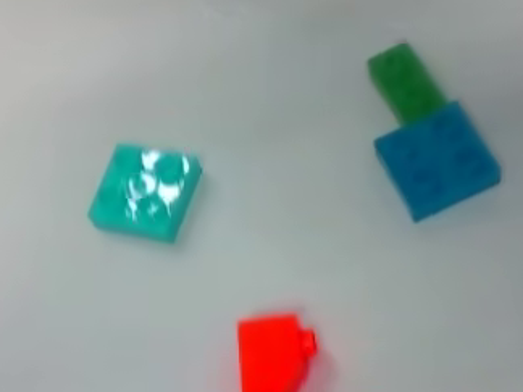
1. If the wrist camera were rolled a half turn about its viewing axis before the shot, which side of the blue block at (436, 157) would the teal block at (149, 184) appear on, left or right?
right
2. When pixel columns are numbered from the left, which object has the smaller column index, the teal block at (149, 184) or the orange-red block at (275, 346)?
the teal block
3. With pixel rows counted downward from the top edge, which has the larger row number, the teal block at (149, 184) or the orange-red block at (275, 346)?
the orange-red block
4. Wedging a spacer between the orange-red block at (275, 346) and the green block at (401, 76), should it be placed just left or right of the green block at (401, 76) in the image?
left
